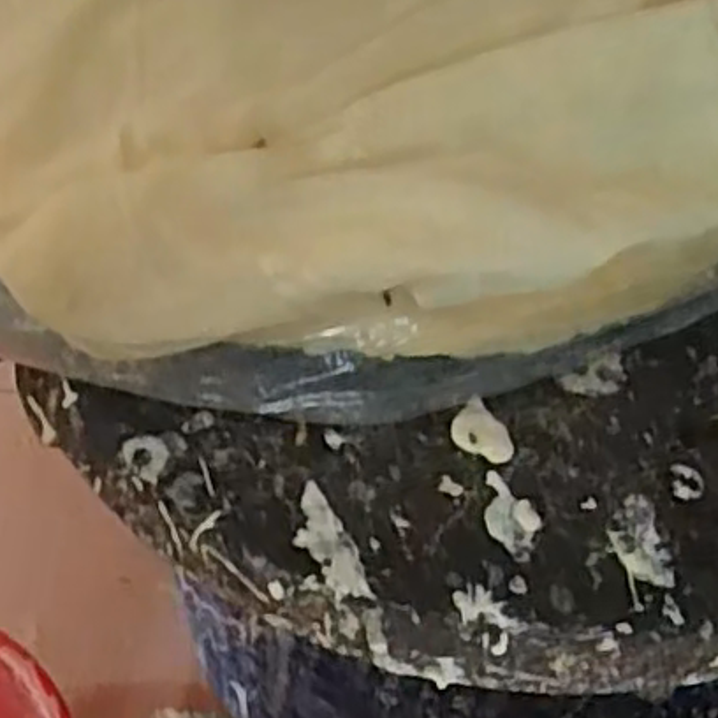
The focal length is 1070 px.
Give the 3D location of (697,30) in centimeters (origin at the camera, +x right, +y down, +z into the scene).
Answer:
(16.3, -15.8, 51.7)

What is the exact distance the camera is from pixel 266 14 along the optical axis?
0.601 meters

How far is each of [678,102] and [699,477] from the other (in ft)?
0.613

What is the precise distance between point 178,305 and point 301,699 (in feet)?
1.336

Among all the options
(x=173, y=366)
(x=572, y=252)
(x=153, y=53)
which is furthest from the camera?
(x=153, y=53)

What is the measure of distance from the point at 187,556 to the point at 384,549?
0.335 feet

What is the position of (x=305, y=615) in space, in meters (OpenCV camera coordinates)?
(-0.026, 0.125, 0.524)

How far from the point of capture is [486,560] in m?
0.517

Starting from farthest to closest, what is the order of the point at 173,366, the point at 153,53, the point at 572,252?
the point at 153,53 > the point at 173,366 > the point at 572,252

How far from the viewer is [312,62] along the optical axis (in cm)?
57.2

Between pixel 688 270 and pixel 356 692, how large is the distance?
0.381m

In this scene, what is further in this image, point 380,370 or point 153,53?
point 153,53

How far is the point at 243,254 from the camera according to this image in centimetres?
50.9

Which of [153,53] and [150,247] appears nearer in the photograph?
[150,247]

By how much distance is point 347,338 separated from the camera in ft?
1.718

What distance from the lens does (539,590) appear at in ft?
1.680

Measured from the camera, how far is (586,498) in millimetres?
540

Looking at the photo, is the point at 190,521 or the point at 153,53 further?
the point at 153,53

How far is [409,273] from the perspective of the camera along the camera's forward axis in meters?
0.500

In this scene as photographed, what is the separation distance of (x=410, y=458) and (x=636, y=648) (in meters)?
0.142

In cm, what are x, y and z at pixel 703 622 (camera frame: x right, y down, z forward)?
(16.5, 12.6, 51.3)

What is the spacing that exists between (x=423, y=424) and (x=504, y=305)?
0.273ft

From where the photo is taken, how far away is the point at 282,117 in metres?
0.543
